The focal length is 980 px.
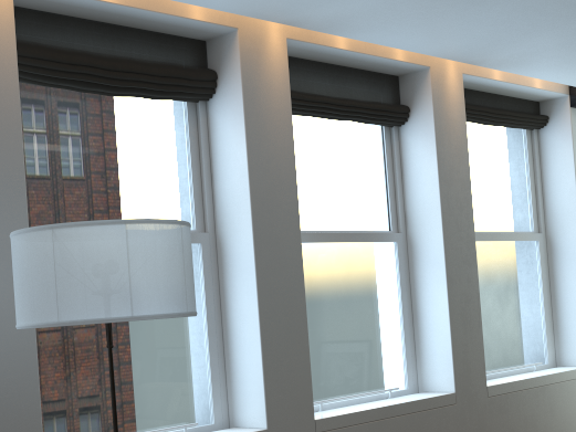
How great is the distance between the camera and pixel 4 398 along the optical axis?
4.44 metres

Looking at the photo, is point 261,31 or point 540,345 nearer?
point 261,31

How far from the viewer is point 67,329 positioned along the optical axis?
5.10 metres

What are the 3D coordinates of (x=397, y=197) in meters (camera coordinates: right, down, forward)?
(0.80, -0.13, 7.20)

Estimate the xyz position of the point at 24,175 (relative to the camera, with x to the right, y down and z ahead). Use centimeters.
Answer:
(-125, -19, 467)

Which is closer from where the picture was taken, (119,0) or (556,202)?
(119,0)

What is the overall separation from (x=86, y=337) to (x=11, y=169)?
1.05 meters

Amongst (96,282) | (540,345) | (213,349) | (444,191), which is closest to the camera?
(96,282)

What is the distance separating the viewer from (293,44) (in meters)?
6.20

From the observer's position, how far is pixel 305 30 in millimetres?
6186

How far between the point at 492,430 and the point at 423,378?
2.16 feet

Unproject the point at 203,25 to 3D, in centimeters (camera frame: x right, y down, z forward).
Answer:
(-48, -108, 566)

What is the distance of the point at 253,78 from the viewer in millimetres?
5813

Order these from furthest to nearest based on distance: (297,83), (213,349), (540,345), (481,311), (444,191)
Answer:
(540,345), (481,311), (444,191), (297,83), (213,349)

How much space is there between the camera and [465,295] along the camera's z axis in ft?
23.2

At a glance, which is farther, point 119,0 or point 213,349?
point 213,349

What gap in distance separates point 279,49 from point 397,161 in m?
1.61

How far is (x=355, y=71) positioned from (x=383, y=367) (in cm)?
208

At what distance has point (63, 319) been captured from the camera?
138 inches

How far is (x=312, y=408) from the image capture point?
5.83m

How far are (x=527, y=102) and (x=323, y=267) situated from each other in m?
3.01

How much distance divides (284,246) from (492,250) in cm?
273

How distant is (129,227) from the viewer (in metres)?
3.56
